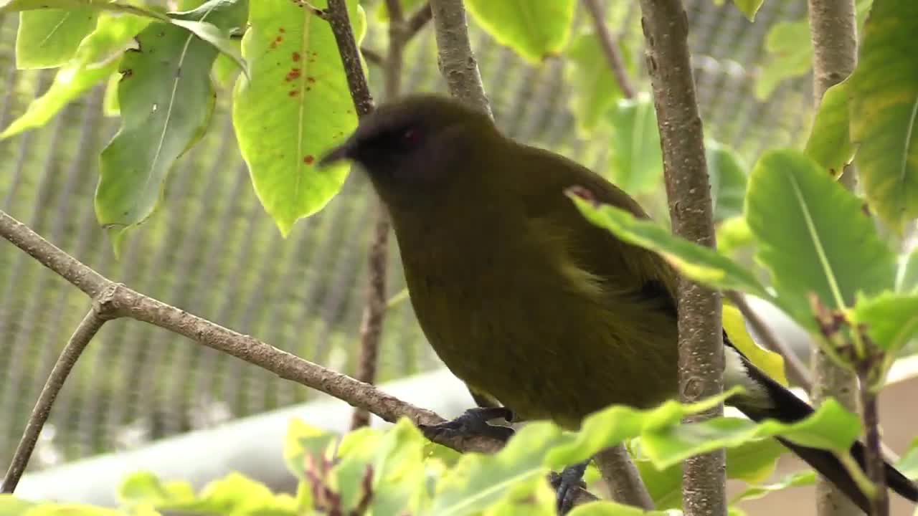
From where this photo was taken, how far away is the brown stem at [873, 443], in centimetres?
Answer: I'd estimate 38.3 centimetres.
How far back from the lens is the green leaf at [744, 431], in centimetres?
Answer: About 38.4 centimetres.
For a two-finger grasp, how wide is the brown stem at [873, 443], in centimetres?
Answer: I'd put it at 0.3 centimetres.
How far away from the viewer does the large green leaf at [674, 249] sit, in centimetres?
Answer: 38.1 centimetres or so.
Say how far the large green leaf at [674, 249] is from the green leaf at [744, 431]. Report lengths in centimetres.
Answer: Just about 4.4 centimetres.
